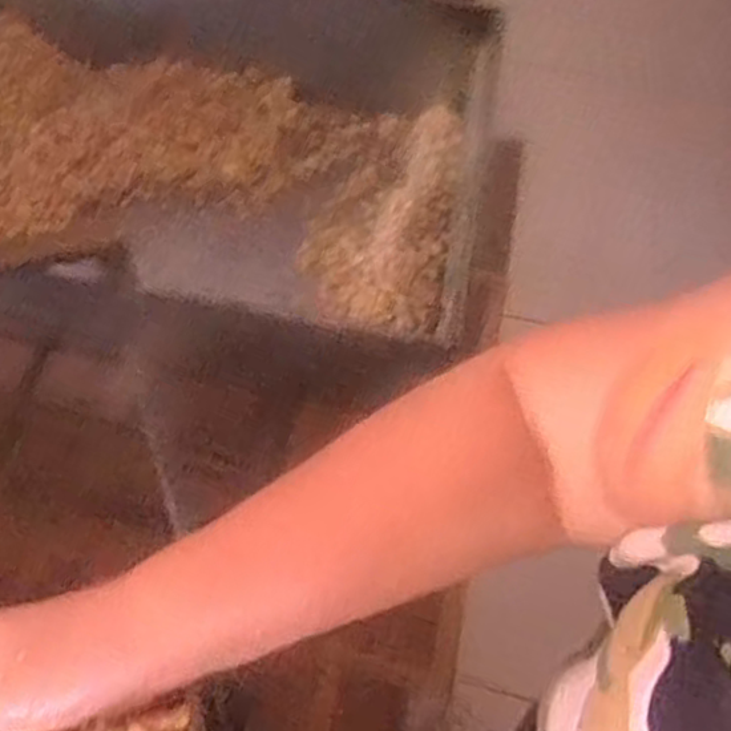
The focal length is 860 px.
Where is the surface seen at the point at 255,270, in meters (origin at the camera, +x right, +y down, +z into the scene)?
(-0.129, -0.113, 0.998)

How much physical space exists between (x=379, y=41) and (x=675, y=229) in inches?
17.96

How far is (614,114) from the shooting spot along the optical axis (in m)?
1.070

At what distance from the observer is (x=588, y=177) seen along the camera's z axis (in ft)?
3.695

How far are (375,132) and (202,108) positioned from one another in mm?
223

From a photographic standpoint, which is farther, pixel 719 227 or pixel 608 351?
pixel 719 227

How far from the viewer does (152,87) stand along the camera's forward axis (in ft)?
3.389

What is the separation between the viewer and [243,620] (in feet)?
1.223

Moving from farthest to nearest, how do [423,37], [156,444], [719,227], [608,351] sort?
[719,227] > [423,37] > [156,444] > [608,351]

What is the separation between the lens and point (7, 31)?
3.237ft

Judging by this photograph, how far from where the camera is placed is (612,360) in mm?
352

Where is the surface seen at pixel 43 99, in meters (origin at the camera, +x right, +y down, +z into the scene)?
(-0.404, -0.335, 1.008)

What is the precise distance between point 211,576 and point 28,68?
0.859 meters

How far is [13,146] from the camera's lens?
3.251 feet

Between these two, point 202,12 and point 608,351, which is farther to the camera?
point 202,12

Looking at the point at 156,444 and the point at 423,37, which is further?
the point at 423,37

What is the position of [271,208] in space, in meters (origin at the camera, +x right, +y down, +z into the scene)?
(-0.113, -0.192, 1.022)

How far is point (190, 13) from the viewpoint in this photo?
3.383 feet

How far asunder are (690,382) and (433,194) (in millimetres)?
749

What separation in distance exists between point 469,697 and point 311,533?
1000mm

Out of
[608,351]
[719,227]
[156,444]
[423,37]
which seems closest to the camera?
[608,351]

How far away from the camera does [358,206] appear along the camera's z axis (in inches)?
40.80

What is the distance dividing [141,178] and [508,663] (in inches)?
33.42
